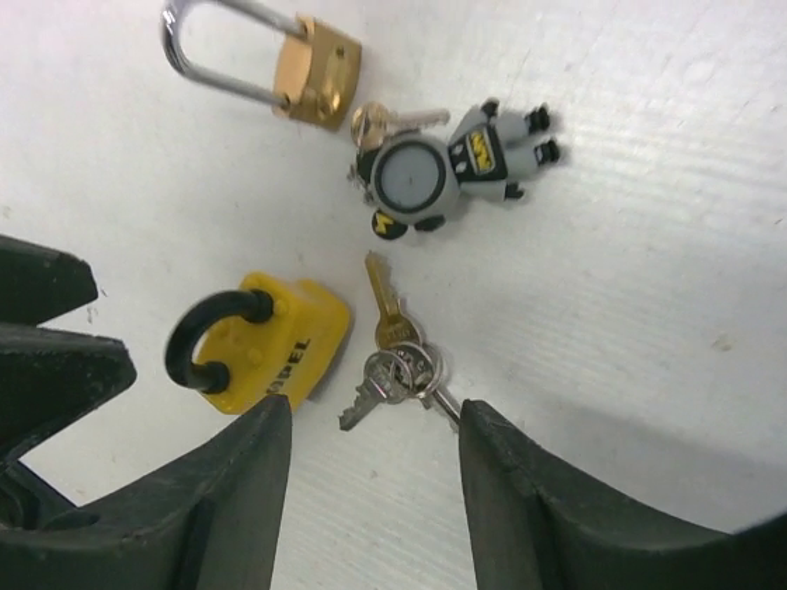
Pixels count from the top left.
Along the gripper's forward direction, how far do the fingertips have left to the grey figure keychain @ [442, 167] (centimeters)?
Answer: 6.7 centimeters
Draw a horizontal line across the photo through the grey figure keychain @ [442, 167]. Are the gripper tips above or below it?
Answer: below
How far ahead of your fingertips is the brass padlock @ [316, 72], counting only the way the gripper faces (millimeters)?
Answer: 100 millimeters
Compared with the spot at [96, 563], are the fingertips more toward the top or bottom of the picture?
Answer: top
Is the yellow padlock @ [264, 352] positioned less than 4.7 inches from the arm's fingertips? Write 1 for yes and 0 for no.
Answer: 1
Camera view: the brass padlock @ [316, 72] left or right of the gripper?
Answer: left
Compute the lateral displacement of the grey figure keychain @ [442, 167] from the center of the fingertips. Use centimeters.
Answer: right: 1.9 centimeters
